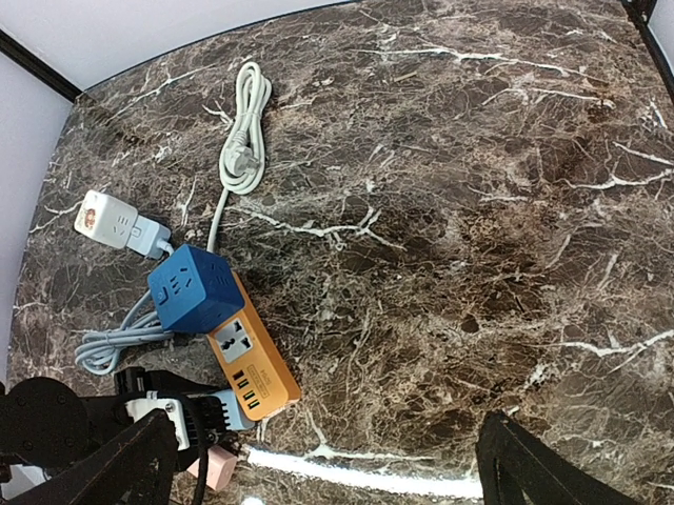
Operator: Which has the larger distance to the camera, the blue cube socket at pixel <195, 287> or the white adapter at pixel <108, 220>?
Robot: The white adapter.
